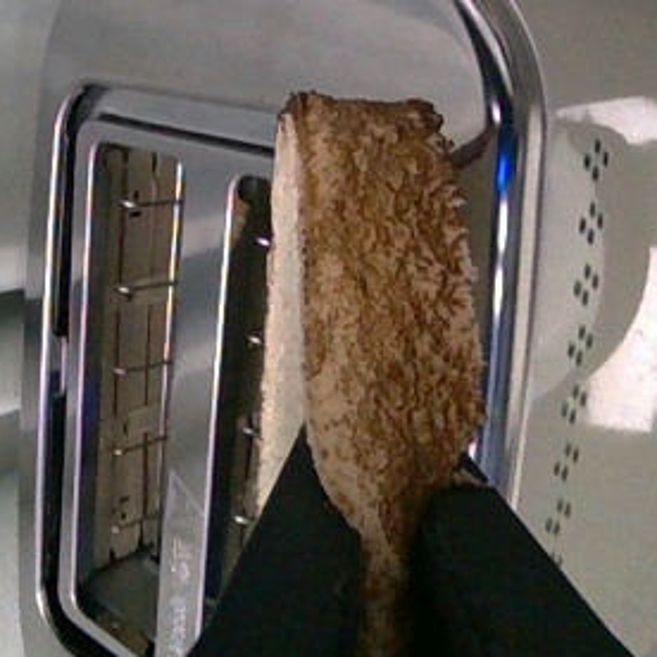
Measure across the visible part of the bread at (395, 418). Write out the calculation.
Real size ≈ 2.1 cm
Edges: (264, 412), (480, 423)
Size in the image = sqrt((480 - 264)^2 + (423 - 412)^2) = 216 px
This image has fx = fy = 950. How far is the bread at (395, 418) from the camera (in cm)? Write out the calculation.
Distance = focal length * real size / size in the image = 950 * 2.1 / 216 = 9.2 cm
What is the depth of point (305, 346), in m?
0.09
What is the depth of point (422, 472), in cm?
8.2
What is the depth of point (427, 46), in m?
0.18
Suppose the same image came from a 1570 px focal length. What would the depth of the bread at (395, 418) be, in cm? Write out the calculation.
Distance = focal length * real size / size in the image = 1570 * 2.1 / 216 = 15.3 cm
